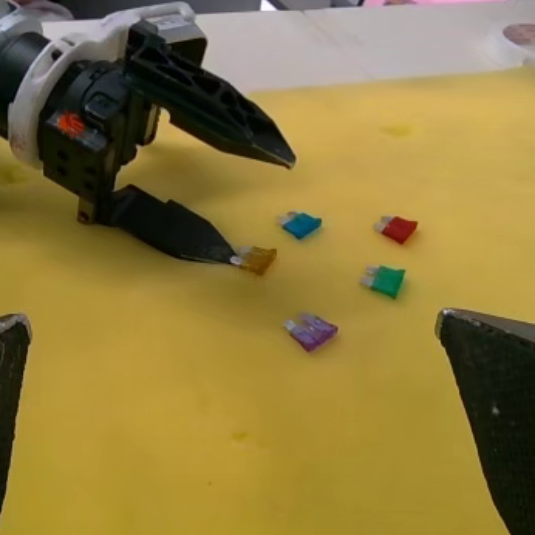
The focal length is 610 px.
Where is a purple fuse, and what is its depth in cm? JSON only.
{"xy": [310, 330], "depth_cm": 27.1}
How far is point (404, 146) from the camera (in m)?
0.412
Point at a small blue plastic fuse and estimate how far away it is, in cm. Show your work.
Position in the image: (299, 224)
Edges: (282, 225), (320, 225)
Apparent span = 320 − 282 = 38 px
True span ≈ 2.2 cm
Depth = focal length × true span ÷ apparent span = 610 × 2.2 ÷ 38 = 35.3 cm
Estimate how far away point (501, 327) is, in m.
0.088
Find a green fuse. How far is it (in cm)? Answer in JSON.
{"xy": [382, 279], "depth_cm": 29.8}
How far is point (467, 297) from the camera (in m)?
0.297
